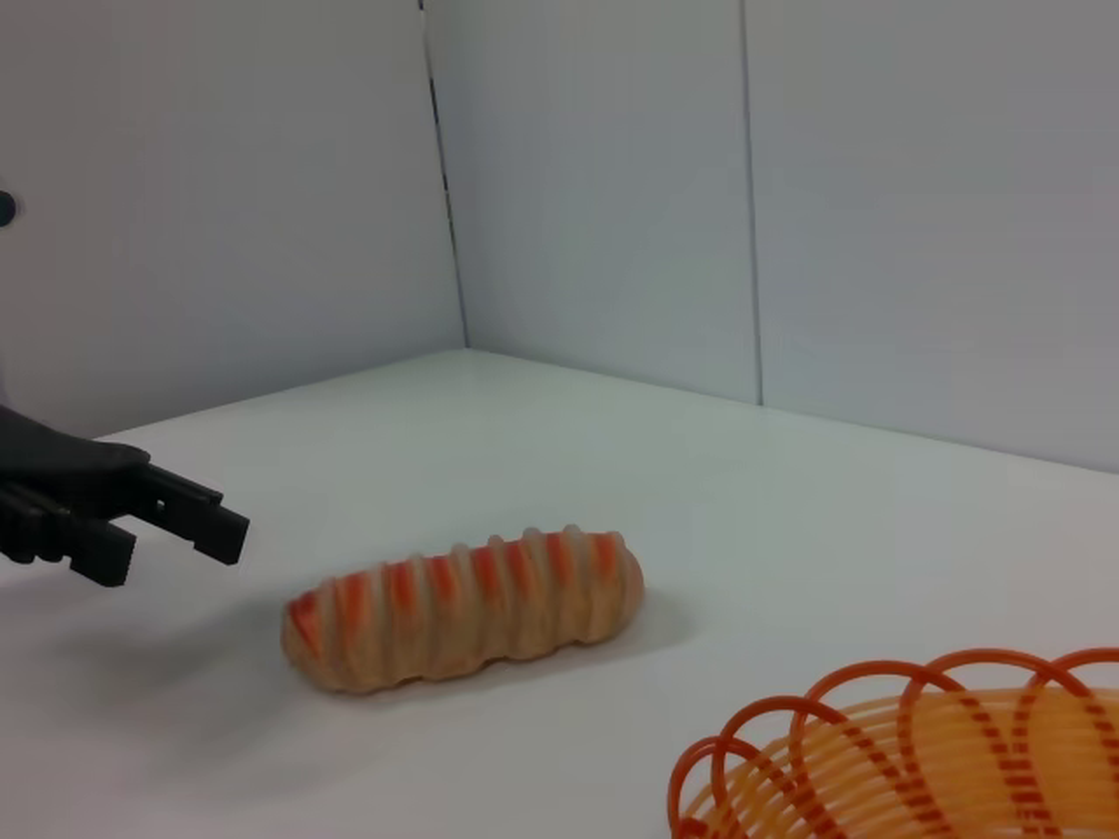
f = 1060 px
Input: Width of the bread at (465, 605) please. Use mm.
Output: 51 mm
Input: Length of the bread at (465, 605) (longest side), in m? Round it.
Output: 0.15 m
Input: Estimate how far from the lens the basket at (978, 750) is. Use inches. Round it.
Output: 11 in
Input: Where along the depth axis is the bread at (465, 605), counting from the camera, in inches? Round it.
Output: 16 in
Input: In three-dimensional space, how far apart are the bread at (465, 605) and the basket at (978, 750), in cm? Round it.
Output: 20 cm
